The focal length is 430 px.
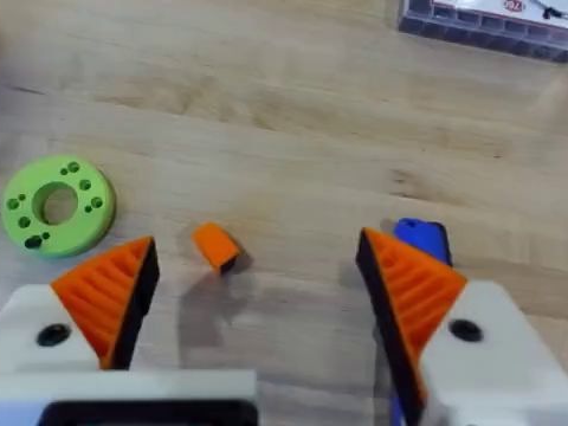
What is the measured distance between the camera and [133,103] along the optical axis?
0.400 metres

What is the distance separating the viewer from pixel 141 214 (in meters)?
0.380

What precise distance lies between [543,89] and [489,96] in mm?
60

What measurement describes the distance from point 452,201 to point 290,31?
232 mm

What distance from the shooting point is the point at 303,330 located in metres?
0.381

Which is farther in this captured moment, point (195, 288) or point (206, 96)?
point (206, 96)

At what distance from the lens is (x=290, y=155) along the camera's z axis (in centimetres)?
41.1

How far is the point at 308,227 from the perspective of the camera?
39.9cm

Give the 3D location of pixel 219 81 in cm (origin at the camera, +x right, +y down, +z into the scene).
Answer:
(-6.3, -12.9, 41.6)

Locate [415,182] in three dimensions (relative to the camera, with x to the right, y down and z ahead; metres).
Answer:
(0.125, -0.029, 0.423)

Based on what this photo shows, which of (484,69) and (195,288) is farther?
(484,69)

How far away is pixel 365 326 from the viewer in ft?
1.277

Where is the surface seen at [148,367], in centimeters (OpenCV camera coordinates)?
(-11.3, 12.9, 35.6)

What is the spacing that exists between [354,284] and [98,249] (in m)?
0.229

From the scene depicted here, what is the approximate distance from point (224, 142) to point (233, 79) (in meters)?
0.066

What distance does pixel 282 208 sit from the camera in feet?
1.310

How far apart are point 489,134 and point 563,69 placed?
11.6cm

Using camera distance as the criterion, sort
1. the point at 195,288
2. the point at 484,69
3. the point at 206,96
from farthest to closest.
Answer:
the point at 484,69, the point at 206,96, the point at 195,288

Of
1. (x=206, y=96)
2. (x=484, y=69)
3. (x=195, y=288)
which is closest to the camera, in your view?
(x=195, y=288)

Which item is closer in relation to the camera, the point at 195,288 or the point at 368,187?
the point at 195,288

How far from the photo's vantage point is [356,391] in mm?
377

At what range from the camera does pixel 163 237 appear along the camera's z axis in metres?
0.379

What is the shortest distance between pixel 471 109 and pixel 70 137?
0.390 m
